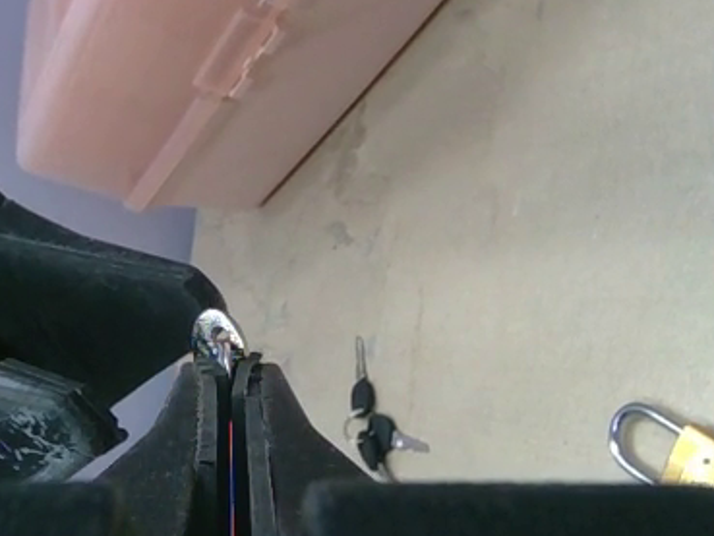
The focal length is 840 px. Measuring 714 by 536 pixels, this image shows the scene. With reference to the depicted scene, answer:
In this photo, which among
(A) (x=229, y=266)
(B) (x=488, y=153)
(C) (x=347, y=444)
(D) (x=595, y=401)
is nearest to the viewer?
(D) (x=595, y=401)

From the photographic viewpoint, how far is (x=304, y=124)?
2.016 ft

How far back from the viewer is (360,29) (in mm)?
535

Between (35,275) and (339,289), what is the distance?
41.3 centimetres

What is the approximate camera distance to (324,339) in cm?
61.0

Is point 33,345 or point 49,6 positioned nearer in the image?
point 33,345

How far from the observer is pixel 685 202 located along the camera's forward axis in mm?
377

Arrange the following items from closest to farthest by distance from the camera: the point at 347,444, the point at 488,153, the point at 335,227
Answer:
the point at 488,153 < the point at 347,444 < the point at 335,227

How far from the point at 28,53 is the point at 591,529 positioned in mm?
681

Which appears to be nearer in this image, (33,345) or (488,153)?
(33,345)

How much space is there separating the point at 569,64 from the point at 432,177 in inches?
4.58

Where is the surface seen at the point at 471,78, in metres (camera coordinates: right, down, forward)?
(0.067, -0.114, 0.510)

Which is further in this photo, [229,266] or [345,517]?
[229,266]

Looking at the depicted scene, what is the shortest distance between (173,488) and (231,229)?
707 mm

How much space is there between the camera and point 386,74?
590mm

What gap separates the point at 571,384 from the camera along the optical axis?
16.48 inches

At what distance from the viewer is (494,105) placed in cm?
49.1

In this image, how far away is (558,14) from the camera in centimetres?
45.6

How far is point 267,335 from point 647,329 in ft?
1.180

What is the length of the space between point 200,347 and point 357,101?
50.1 centimetres

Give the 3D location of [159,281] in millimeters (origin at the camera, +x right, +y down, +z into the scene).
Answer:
(-43, 3, 178)

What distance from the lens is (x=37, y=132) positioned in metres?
0.584

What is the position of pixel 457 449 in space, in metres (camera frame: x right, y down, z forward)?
(0.053, 0.098, 0.479)
